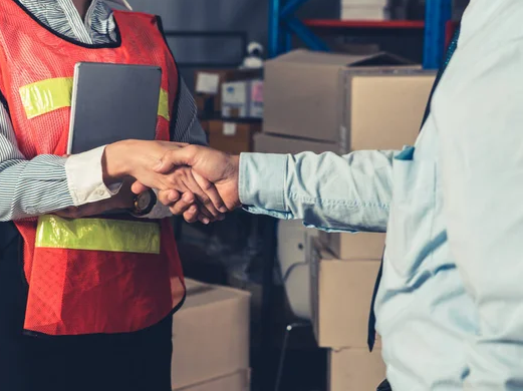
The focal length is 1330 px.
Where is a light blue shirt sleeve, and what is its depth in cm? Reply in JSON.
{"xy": [319, 188], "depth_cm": 249.0}
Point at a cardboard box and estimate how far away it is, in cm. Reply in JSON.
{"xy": [344, 98], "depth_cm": 374.4}
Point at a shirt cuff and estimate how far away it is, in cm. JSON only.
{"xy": [88, 177], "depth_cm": 260.8}
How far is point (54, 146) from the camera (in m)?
2.704
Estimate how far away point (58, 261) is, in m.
2.692
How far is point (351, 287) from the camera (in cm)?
374.9
